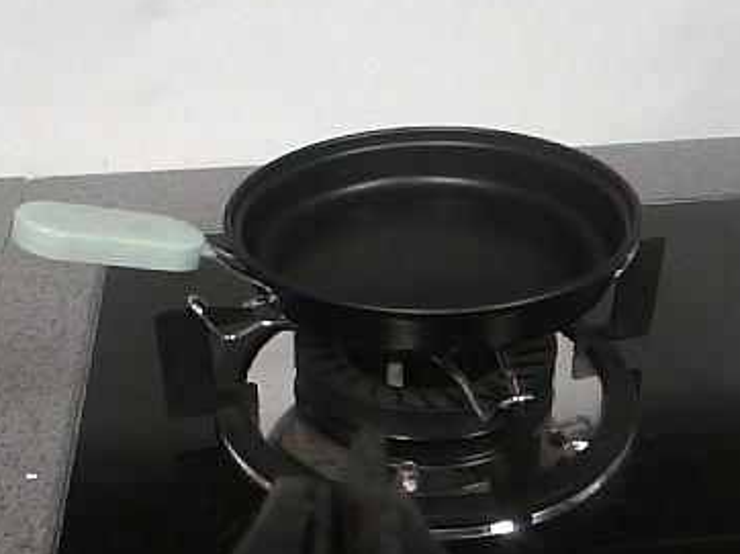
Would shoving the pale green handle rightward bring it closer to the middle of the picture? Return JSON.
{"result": "yes"}
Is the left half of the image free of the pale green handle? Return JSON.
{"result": "no"}
